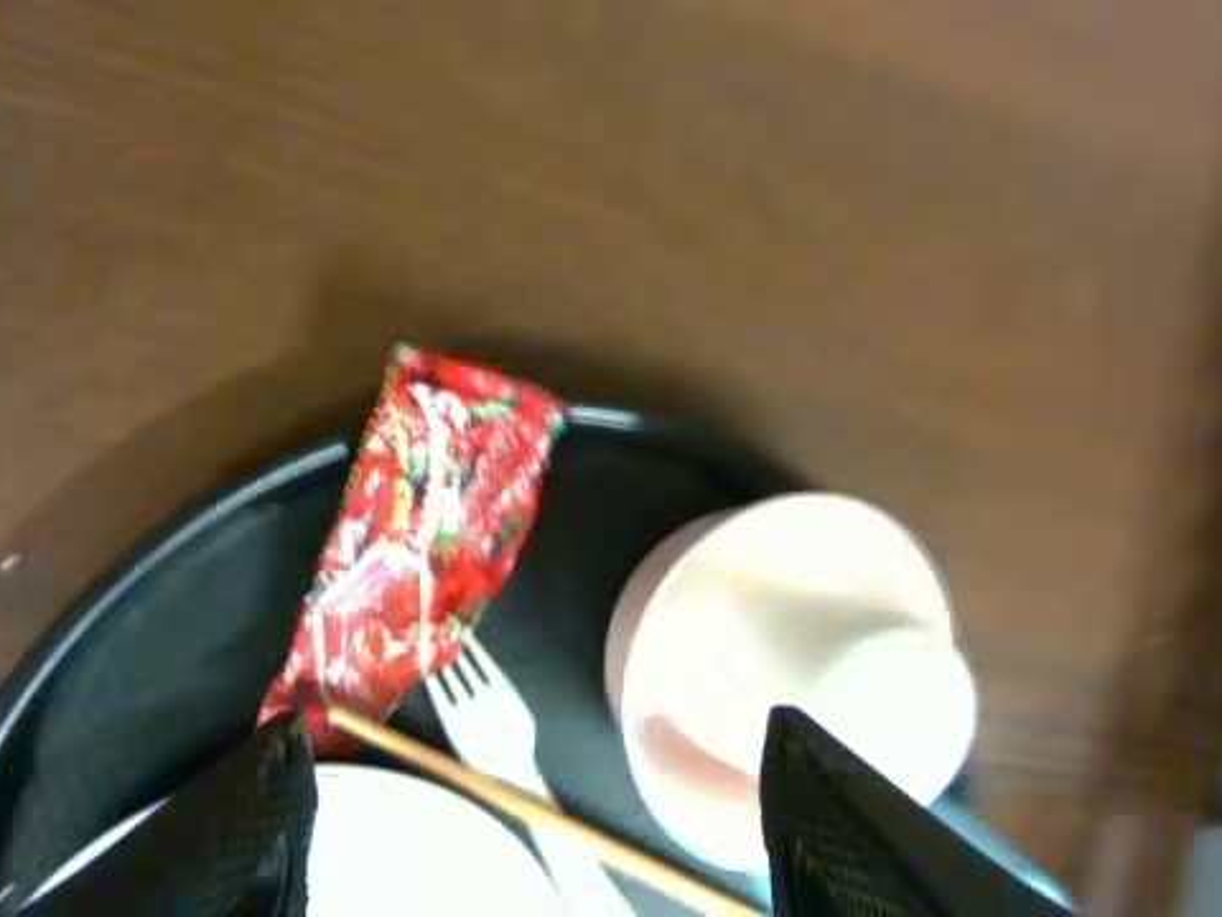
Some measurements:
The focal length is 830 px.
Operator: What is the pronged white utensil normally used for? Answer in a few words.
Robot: Picking up food to eat
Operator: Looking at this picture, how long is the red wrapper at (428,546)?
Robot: 11.3 cm
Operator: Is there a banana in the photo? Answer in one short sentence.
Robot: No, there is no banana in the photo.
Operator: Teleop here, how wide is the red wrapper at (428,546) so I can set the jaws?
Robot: 5.4 cm
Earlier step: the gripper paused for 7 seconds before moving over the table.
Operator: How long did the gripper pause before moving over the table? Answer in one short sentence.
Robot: The gripper paused for 7 seconds.
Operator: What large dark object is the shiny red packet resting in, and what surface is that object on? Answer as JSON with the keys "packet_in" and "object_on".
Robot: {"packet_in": "round black container", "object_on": "brown wooden surface"}
